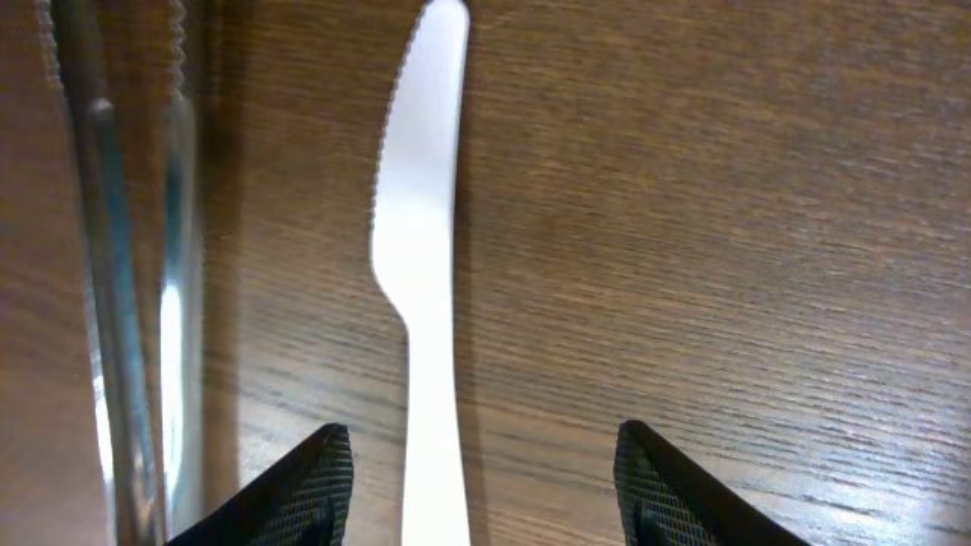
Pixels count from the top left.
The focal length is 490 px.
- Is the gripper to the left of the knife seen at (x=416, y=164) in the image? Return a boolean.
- False
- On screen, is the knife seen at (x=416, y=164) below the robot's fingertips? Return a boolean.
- False.
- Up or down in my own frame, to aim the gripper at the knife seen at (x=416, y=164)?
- Up.
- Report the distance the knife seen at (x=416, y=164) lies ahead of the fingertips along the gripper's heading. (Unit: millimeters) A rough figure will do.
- About 60 mm.
